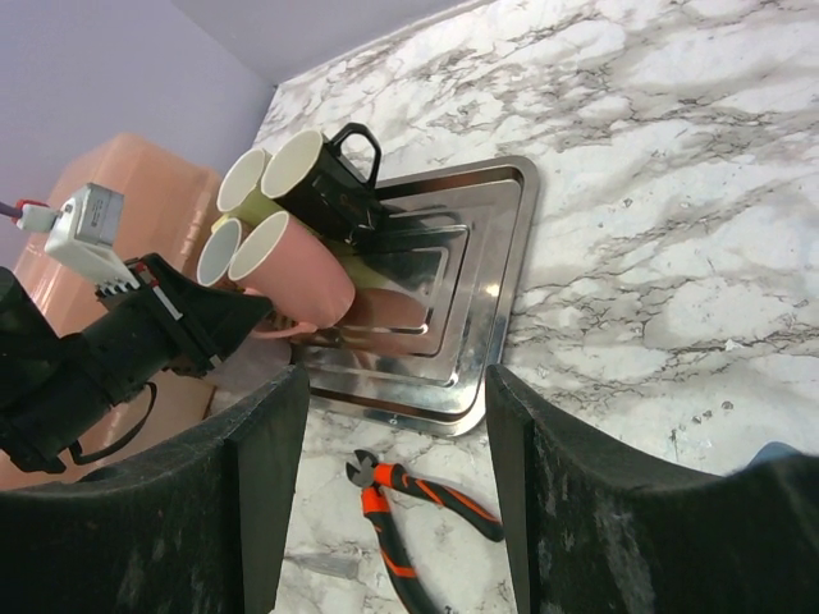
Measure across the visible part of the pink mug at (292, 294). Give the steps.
True size ≈ 11.6 cm
Edges: (242, 244), (325, 327)
Apparent size = √((325 − 242)² + (327 − 244)²) = 117 px
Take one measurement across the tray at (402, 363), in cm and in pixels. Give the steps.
True size ≈ 25.7 cm
Edges: (381, 421), (441, 170)
Apparent size = √((441 − 381)² + (421 − 170)²) = 258 px
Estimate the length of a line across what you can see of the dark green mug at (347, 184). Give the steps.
True size ≈ 12.4 cm
Edges: (288, 141), (385, 211)
Apparent size = √((385 − 288)² + (211 − 141)²) = 120 px
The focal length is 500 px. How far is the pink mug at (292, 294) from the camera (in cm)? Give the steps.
Depth = focal length × true size ÷ apparent size = 500 × 11.6 ÷ 117 = 49.6 cm
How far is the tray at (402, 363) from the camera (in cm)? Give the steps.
Depth = focal length × true size ÷ apparent size = 500 × 25.7 ÷ 258 = 49.8 cm
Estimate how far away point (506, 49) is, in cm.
54.0
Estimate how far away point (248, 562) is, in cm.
9.6
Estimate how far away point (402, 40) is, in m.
0.680
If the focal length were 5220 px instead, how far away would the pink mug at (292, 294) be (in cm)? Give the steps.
Depth = focal length × true size ÷ apparent size = 5220 × 11.6 ÷ 117 = 517.5 cm
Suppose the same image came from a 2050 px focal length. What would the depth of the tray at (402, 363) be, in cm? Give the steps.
Depth = focal length × true size ÷ apparent size = 2050 × 25.7 ÷ 258 = 204.2 cm
